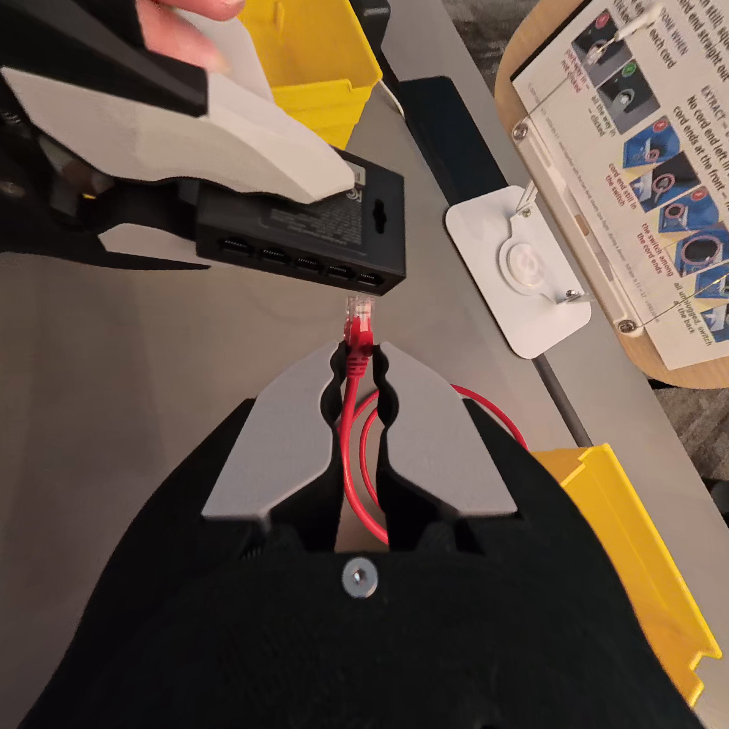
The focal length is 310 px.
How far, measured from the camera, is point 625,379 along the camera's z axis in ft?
1.47

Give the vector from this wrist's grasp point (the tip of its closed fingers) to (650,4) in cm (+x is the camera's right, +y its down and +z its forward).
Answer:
(19.3, -23.4, 6.0)

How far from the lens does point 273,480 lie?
71mm

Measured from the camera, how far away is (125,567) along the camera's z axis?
2.17 inches

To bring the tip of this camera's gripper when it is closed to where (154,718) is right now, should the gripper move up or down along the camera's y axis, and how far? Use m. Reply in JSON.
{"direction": "down", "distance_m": 0.050}

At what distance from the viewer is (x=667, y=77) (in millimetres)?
212

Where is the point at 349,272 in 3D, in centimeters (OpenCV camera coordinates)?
(-0.7, -4.1, 13.7)

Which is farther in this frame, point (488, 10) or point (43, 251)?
point (488, 10)

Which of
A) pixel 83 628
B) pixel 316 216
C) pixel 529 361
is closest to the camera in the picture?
pixel 83 628

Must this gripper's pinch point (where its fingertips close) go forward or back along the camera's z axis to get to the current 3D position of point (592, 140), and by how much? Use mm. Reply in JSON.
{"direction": "forward", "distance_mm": 100}

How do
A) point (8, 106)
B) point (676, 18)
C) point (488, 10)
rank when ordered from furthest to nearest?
1. point (488, 10)
2. point (676, 18)
3. point (8, 106)

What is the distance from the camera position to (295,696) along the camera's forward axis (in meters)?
0.04

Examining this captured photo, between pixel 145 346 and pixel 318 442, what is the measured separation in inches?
10.69

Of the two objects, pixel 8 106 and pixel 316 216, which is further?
pixel 316 216

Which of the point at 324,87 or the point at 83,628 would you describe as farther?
the point at 324,87

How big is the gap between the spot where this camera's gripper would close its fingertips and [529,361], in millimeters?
336

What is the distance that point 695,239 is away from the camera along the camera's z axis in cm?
22.7

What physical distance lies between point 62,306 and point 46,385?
0.224 feet

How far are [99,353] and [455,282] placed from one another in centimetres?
37.8

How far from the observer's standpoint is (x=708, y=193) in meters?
0.22

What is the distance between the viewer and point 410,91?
424mm

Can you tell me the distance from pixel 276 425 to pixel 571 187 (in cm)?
31.6

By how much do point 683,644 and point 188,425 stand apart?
498 millimetres

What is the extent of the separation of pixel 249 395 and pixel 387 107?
16.26 inches

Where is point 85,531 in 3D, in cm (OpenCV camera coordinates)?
(-21.9, 13.1, 24.0)

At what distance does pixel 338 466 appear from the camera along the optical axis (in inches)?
2.97

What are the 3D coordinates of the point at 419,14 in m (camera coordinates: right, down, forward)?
(0.082, -0.523, 0.457)
